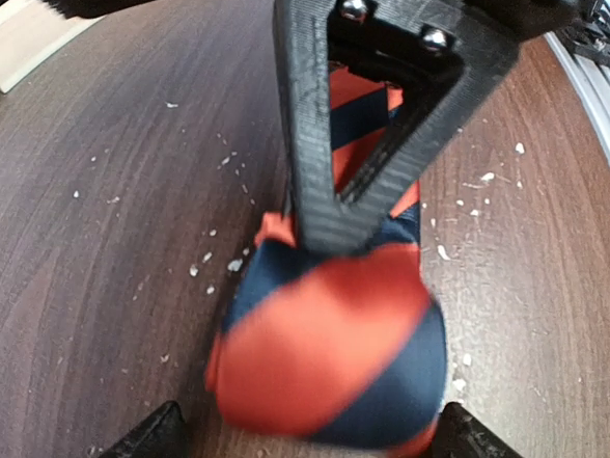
Q1. the point at x=167, y=91 further from lens than the point at x=403, y=114
(yes/no)
A1. yes

Q2. If I'm looking through this camera, how far away is the point at x=305, y=12?
A2. It's 7 cm away.

Q3. What's the depth of the point at x=518, y=441 in this frame?
A3. 9 cm or so.

Q4. Calculate the distance from the point at x=305, y=12 to the point at x=461, y=59.
A4. About 4 cm.

Q5. Could you tell me how far apart the point at x=403, y=114 and the point at x=333, y=183 really are?
A5. Somewhere around 3 cm.

Q6. how far away is the point at x=203, y=375 from the point at x=167, y=91
A6. Straight line: 15 cm.

Q7. Say the depth of the point at x=203, y=375.
A7. Roughly 10 cm from the viewpoint.

Q8. Tell me the distance between the camera and the point at x=461, y=59.
A8. Close to 7 cm.

